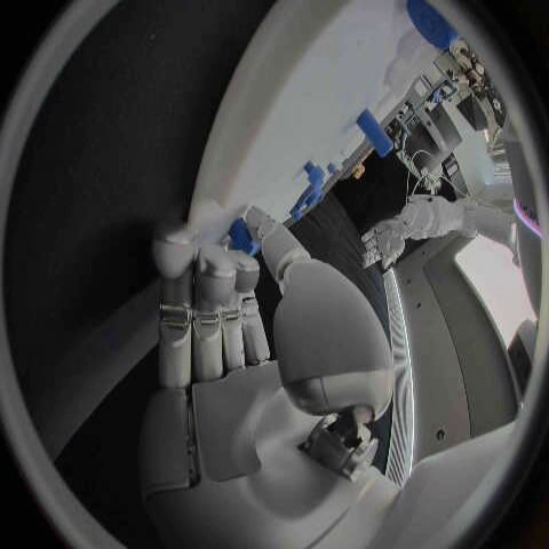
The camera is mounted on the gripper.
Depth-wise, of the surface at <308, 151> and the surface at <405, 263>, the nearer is the surface at <308, 151>.
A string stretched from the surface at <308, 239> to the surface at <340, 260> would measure 0.522 m.
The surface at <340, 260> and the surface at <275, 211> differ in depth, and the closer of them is the surface at <275, 211>.
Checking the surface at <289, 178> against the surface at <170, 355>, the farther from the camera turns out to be the surface at <289, 178>.
